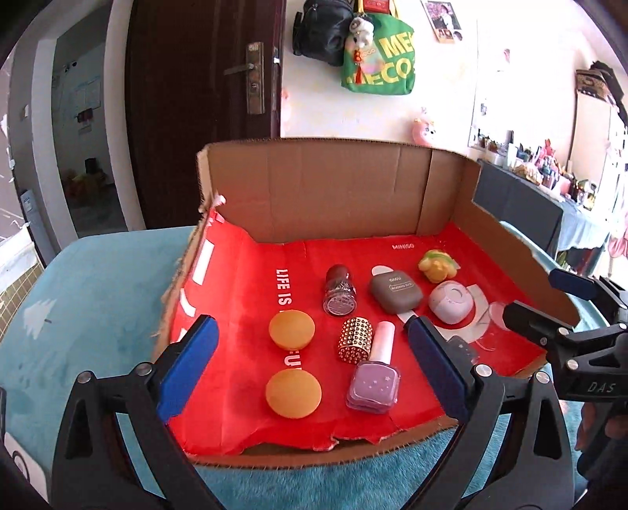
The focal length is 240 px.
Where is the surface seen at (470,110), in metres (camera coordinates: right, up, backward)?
(0.873, 0.769, -0.957)

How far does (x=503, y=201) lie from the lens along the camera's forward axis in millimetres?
935

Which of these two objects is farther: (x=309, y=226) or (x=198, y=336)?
(x=309, y=226)

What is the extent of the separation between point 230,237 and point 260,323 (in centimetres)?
11.1

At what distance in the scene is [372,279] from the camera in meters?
0.239

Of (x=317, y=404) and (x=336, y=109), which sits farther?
(x=336, y=109)

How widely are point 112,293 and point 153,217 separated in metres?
1.077

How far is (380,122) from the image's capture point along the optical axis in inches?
39.52

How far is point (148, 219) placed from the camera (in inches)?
43.50

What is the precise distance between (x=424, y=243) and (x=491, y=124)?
1.338 meters

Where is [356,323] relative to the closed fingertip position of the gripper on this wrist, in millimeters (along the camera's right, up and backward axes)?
(35, -23, -52)

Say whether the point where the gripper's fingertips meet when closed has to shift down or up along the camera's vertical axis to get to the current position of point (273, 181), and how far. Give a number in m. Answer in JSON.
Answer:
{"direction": "up", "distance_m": 0.115}

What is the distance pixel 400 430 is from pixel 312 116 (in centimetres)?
112.2

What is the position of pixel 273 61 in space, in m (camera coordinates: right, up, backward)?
(-0.122, 0.606, -0.596)

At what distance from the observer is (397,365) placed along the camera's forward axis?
17.4cm

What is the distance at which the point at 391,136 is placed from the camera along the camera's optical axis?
3.430 ft

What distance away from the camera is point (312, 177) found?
0.277m

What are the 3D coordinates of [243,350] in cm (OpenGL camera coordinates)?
(-5.4, -8.0, -17.6)

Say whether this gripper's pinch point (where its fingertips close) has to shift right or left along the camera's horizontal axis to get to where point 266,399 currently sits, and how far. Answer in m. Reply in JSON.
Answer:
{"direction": "left", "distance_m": 0.029}

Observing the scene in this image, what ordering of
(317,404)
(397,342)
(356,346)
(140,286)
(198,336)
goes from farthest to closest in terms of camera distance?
(140,286) → (397,342) → (356,346) → (317,404) → (198,336)

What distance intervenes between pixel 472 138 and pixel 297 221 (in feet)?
4.403

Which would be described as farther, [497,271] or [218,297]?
[497,271]

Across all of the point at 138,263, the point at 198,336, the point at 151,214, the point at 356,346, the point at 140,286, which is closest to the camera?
the point at 198,336

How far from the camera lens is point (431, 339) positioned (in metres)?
0.086

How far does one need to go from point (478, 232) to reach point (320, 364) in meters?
0.277

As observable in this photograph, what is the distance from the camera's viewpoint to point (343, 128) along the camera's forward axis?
1016mm

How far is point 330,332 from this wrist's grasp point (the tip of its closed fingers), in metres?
0.083
